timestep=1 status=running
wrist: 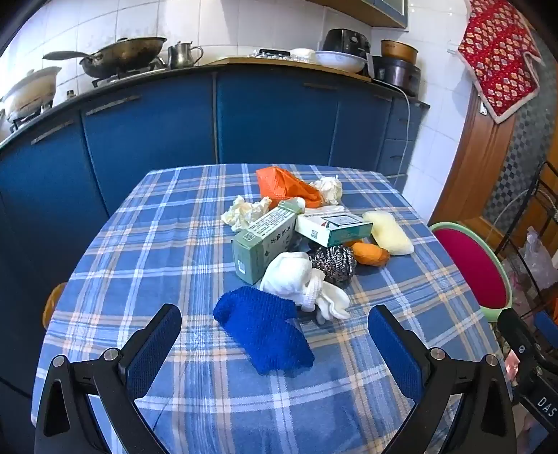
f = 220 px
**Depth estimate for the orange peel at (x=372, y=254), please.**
About 232 mm

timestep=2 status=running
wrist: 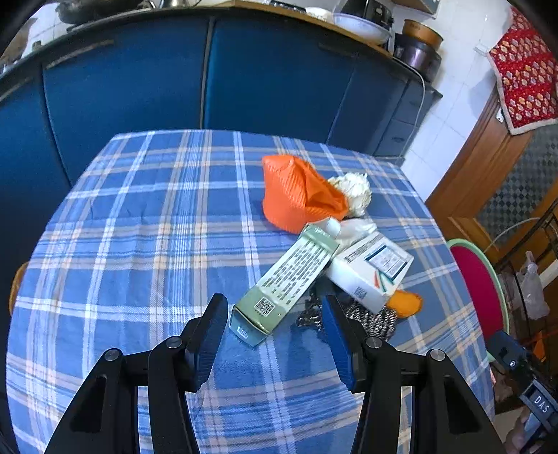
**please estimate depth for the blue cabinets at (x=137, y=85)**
About 328 mm

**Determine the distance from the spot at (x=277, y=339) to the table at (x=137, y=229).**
About 169 mm

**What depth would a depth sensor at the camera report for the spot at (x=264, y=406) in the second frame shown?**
About 119 mm

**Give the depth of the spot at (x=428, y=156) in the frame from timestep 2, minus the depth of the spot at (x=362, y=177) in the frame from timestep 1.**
618 mm

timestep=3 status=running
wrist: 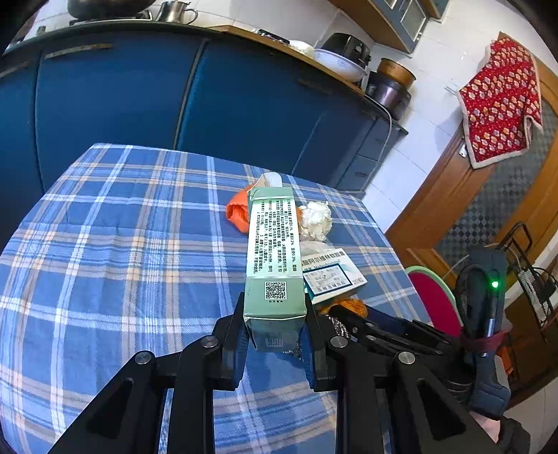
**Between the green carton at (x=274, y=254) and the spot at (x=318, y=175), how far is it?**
About 937 mm

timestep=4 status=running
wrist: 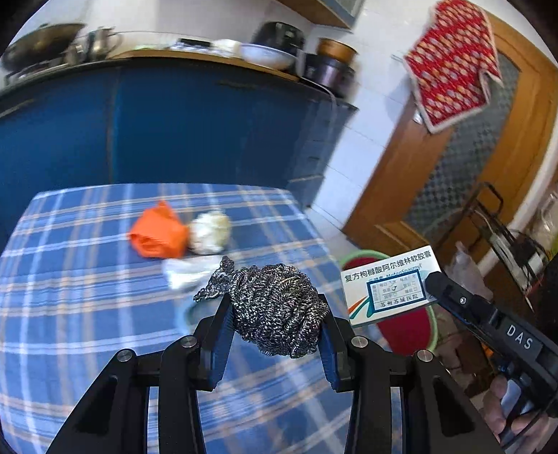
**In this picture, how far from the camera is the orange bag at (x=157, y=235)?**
About 226 mm

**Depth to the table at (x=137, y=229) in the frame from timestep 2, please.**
About 192 mm

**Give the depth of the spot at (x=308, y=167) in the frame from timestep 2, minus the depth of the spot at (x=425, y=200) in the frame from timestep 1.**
-1057 mm

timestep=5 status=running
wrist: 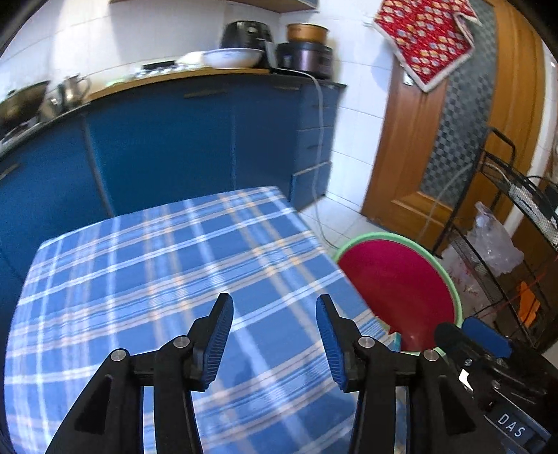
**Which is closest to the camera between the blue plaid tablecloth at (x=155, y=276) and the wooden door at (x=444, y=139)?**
The blue plaid tablecloth

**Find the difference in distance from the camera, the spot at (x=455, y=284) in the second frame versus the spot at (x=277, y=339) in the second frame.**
About 72 mm

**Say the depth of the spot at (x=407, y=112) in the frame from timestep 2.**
About 875 mm

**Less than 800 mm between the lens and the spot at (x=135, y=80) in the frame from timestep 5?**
Yes

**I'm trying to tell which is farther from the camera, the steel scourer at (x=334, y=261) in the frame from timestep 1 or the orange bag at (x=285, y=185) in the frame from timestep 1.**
The orange bag

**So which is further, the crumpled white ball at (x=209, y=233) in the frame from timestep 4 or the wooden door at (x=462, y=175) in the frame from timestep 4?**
The wooden door

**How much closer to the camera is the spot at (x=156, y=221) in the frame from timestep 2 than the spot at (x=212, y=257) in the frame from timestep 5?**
89 mm

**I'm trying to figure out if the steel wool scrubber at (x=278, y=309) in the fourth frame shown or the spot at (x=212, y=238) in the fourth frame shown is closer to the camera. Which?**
The steel wool scrubber at (x=278, y=309) in the fourth frame shown

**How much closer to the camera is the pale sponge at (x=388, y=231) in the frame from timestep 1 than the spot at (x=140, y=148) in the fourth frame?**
204 mm

